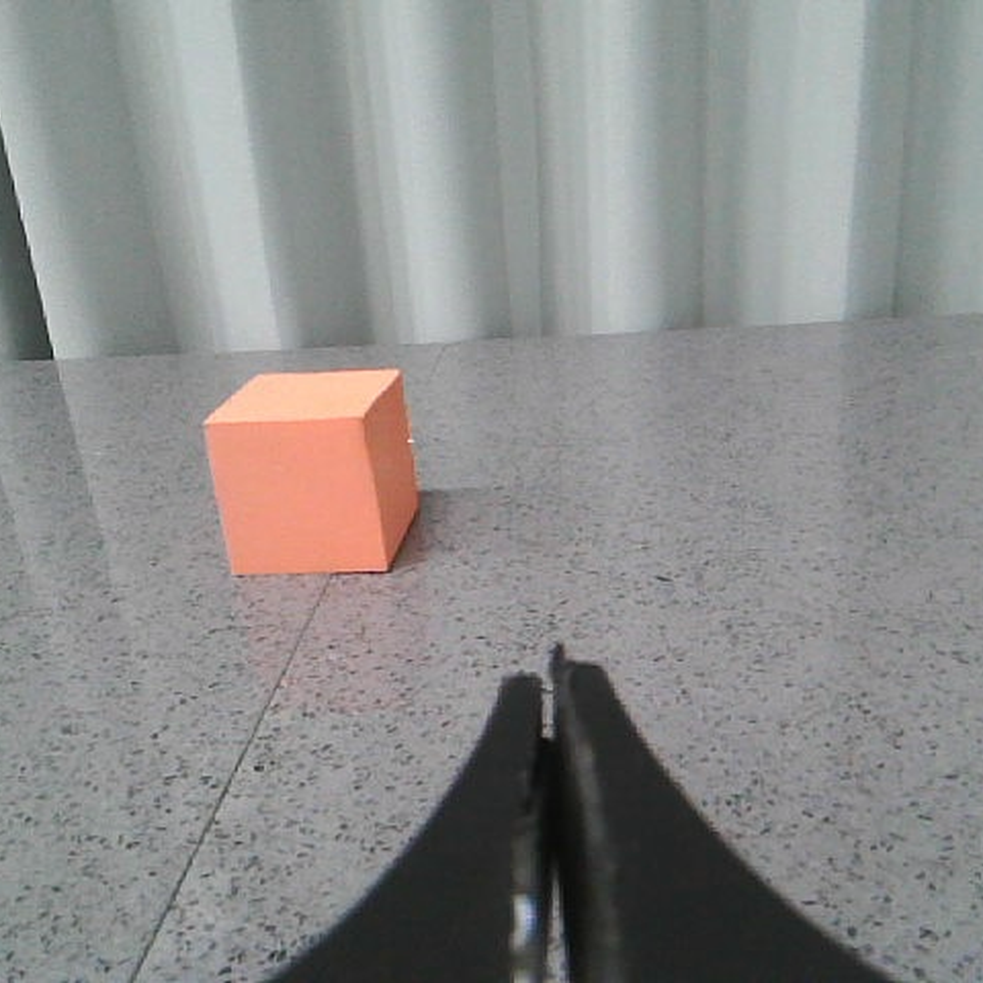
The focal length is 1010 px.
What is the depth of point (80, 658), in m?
0.335
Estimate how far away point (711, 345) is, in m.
0.654
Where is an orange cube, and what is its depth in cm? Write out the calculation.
Pixel: (308, 474)
Opposite edges: (211, 478), (414, 468)
Size in the image = √((414 − 211)² + (478 − 468)²) = 203 px
Actual size ≈ 8.1 cm
Distance from the camera = focal length × actual size ÷ size in the image = 1010 × 8.1 ÷ 203 = 40.3 cm
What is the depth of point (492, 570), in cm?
37.7
